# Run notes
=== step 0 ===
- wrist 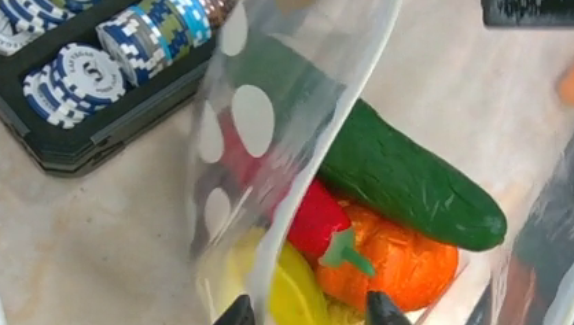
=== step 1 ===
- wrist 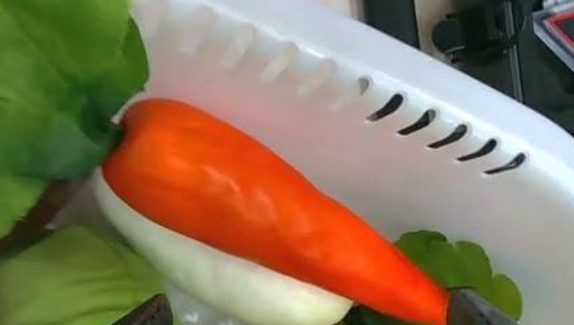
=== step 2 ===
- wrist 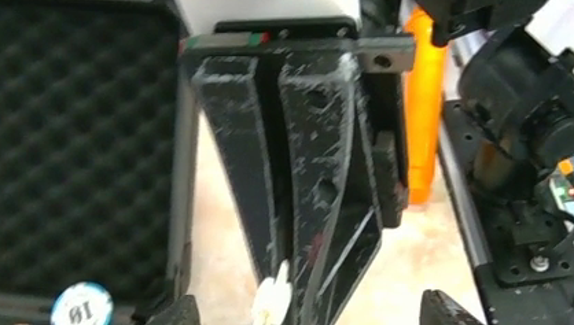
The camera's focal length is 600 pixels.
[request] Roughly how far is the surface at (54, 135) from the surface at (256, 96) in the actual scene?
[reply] 27.7 centimetres
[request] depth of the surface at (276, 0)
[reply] 19.6 centimetres
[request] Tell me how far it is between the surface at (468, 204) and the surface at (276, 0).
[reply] 35.0 centimetres
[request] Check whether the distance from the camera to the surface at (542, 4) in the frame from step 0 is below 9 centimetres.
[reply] no
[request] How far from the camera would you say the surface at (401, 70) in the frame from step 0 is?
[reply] 46.5 centimetres
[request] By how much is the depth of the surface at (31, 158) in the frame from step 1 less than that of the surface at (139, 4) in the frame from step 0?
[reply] 17.6 centimetres
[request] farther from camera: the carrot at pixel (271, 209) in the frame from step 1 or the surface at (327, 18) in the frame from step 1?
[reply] the carrot at pixel (271, 209) in the frame from step 1
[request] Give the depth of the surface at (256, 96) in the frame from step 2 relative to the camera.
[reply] 19.4 centimetres
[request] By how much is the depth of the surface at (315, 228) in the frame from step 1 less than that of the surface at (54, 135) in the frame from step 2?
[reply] 20.8 centimetres
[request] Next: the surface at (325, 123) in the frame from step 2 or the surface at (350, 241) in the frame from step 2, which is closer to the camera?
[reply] the surface at (325, 123) in the frame from step 2
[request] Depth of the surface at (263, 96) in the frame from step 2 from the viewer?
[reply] 19.7 centimetres
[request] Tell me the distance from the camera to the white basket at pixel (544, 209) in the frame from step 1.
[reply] 20.1 centimetres
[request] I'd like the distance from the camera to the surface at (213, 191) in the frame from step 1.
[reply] 20.1 centimetres
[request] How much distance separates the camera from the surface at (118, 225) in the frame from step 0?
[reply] 37.3 centimetres
